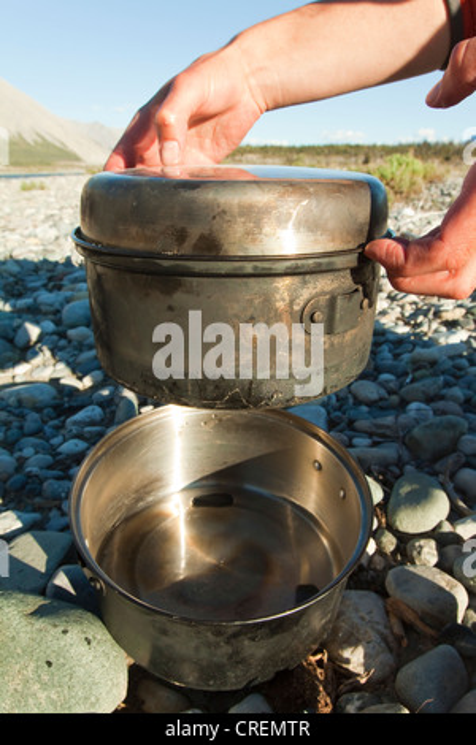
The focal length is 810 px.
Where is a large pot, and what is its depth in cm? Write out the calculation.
Location: (232, 281)
Edges: (89, 278), (375, 284)
Span in pixels = √((375 − 89)² + (284 − 278)²) = 286 px
Real span ≈ 17.7 cm
Distance from the camera = focal length × real span ÷ span in pixels = 810 × 17.7 ÷ 286 = 50.1 cm
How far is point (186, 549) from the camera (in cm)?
73.3
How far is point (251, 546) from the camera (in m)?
0.738
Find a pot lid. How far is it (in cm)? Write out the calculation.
Location: (230, 210)
Edges: (81, 213), (386, 210)
Span in pixels = √((386 − 81)² + (213 − 210)²) = 305 px
Real span ≈ 18.6 cm
Distance from the camera = focal length × real span ÷ span in pixels = 810 × 18.6 ÷ 305 = 49.4 cm
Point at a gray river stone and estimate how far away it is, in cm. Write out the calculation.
Location: (362, 636)
Edges: (354, 590), (373, 682)
Span in pixels = √((373 − 354)² + (682 − 590)²) = 94 px
Real span ≈ 7.4 cm
Distance from the camera = focal length × real span ÷ span in pixels = 810 × 7.4 ÷ 94 = 63.8 cm
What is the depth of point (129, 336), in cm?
52.5
